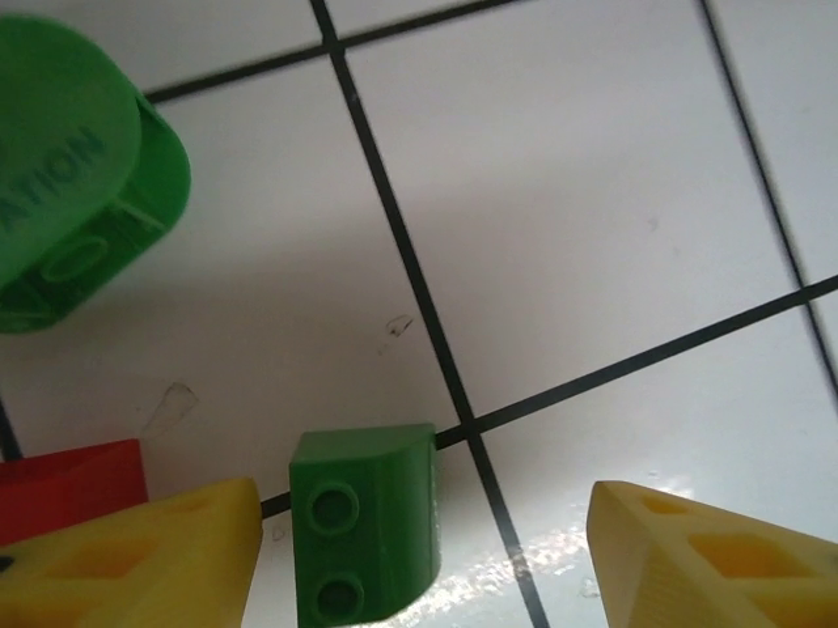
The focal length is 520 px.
Starting above the red lego at <66, 484>, does the gripper need to move left in the image to reach the small green lego at <363, 523>? no
If the arm adds an item to the right end of the row formed by the red lego at <66, 484> and the small green lego at <363, 523>, which one does it go next to, the red lego at <66, 484> or the small green lego at <363, 523>? the small green lego
